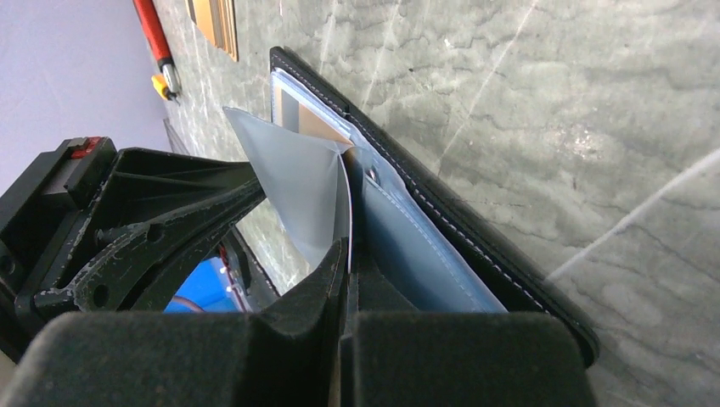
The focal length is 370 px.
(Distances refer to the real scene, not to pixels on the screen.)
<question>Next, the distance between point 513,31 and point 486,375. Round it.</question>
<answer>That's roughly 0.07 metres.</answer>
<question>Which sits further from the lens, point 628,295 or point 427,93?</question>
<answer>Point 427,93, I'd say.</answer>
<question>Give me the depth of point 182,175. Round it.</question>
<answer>It's about 0.19 metres away.</answer>
